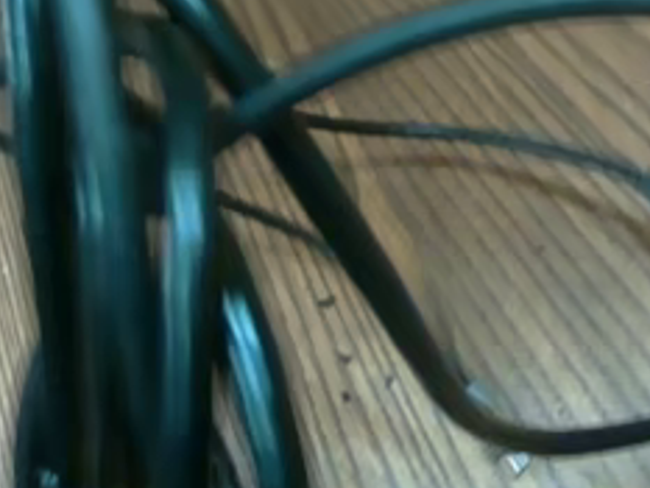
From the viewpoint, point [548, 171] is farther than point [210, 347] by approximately 22 cm.
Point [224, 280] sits 9 cm from the camera.
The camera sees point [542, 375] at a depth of 28 cm.
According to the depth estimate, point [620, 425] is 27 cm from the camera.
